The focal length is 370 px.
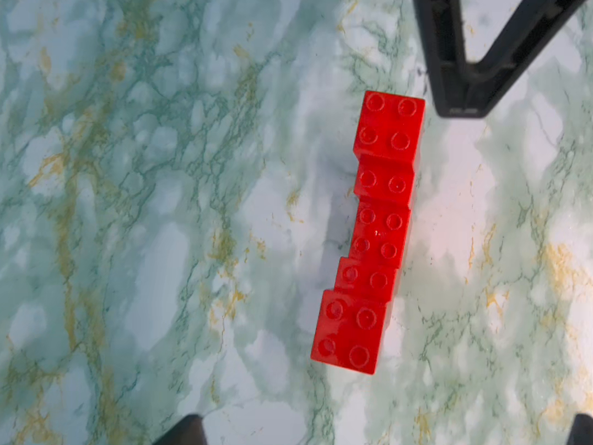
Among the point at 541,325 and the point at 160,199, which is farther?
the point at 160,199

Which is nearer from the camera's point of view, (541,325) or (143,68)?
(541,325)

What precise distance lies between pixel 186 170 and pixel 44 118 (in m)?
0.13

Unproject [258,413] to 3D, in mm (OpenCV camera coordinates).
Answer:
(-23, 121, 261)

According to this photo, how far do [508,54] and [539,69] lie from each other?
19.1 centimetres

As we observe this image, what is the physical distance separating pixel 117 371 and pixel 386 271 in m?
0.22

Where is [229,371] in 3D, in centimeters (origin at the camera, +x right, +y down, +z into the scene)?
(-4.2, 9.6, 27.1)

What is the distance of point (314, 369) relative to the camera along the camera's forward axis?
252mm

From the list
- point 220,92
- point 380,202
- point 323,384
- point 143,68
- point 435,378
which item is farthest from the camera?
point 143,68

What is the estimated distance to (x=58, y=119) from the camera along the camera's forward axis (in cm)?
34.3

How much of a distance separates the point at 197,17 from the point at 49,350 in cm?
25.8

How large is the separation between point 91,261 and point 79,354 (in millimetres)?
63

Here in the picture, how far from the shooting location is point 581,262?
0.20 meters

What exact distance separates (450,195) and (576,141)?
8.9cm

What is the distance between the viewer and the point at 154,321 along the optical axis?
294 millimetres

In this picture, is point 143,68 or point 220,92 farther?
point 143,68

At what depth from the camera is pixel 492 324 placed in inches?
8.55

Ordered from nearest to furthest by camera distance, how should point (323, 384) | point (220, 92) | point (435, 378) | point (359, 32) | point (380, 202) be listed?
point (380, 202) → point (435, 378) → point (323, 384) → point (359, 32) → point (220, 92)

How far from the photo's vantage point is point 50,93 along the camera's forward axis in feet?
1.14

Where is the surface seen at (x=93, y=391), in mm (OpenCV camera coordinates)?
(-138, 113, 302)

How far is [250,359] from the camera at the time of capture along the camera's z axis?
0.877 feet

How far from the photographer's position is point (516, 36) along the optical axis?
8.1cm

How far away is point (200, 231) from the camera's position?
291mm
